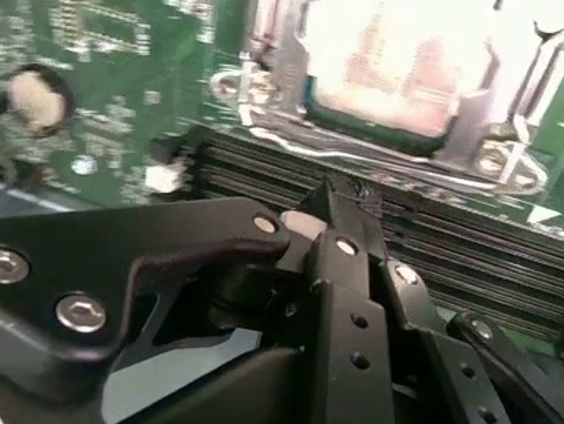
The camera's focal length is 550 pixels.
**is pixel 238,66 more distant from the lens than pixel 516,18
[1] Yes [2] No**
[1]

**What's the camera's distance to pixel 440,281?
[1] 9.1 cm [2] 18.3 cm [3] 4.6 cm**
[2]

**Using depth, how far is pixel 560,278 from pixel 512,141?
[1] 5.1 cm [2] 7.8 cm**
[1]

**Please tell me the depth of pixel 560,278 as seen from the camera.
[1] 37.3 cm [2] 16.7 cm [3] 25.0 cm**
[2]

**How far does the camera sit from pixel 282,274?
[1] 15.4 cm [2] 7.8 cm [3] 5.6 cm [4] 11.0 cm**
[4]

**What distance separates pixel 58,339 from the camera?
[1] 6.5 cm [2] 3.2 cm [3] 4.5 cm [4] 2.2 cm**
[1]

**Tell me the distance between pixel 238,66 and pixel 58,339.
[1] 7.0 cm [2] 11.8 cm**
[2]

